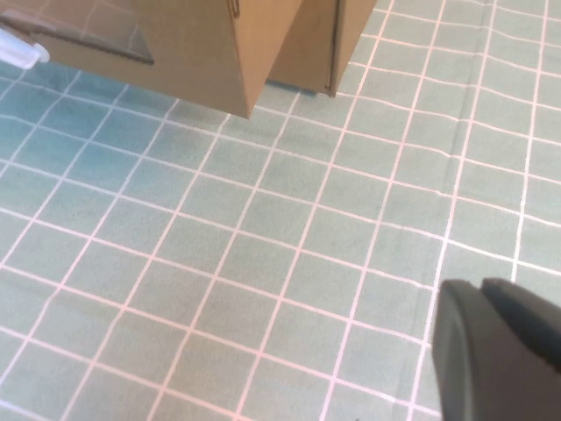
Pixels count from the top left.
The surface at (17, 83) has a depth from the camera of 467 mm.
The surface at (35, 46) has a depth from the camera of 277 mm.
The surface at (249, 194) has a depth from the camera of 398 mm.
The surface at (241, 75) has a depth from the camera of 242 mm.
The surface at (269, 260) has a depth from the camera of 367 mm.
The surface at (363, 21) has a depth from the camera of 479 mm.
